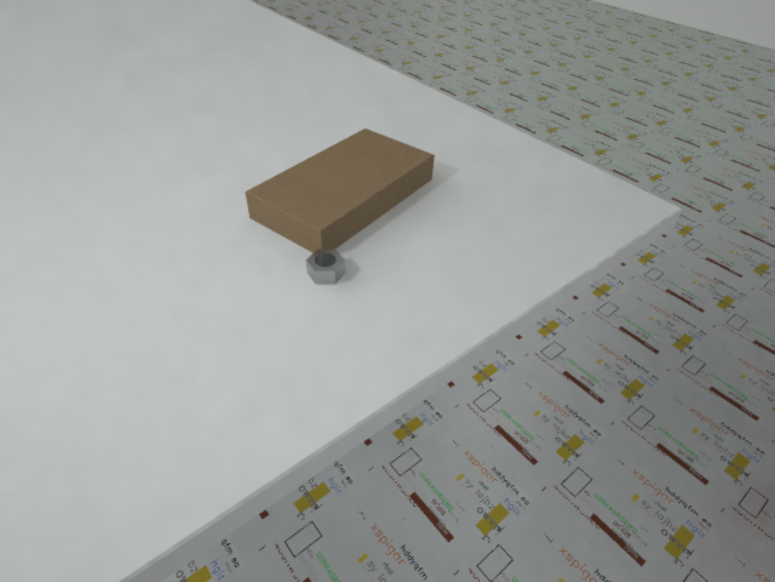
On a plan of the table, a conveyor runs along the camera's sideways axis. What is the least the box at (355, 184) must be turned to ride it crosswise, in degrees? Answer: 35 degrees
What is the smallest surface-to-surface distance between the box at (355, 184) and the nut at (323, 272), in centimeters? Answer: 0.6 cm
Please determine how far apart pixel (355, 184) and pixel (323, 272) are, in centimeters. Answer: 12.6 cm
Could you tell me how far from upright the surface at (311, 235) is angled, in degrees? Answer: 0 degrees
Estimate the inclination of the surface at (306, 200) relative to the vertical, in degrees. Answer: 90 degrees
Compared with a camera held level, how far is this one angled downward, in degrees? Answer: 43 degrees
